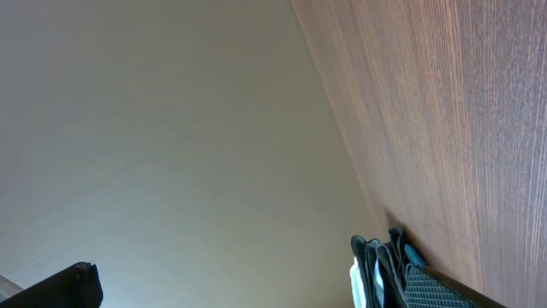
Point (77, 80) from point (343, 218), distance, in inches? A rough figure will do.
26 in
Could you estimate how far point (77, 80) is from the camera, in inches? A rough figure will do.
20 in
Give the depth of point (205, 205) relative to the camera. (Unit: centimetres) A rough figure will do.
70 cm
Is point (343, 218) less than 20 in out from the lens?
No
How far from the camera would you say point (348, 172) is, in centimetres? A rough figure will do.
77 cm
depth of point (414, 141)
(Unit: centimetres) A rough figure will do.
38 cm
